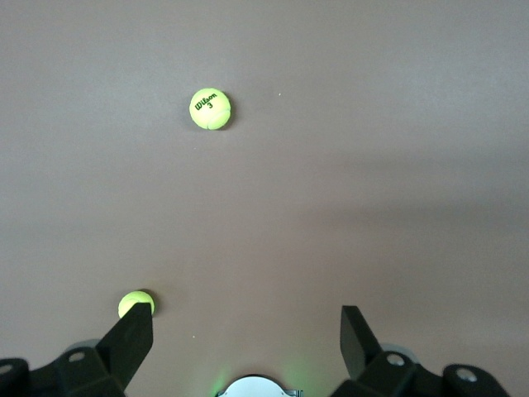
Input: How far do I need to slide sideways to line up with the tennis ball @ <210, 109>?
Output: 8.3 cm left
Input: Along the approach axis only, how far from the fingertips to the tennis ball @ <210, 109>?
Output: about 37.4 cm
Input: The tennis ball @ <210, 109>: how far above or below the gripper axis, as the wrist camera sees it?
Output: 18.1 cm up
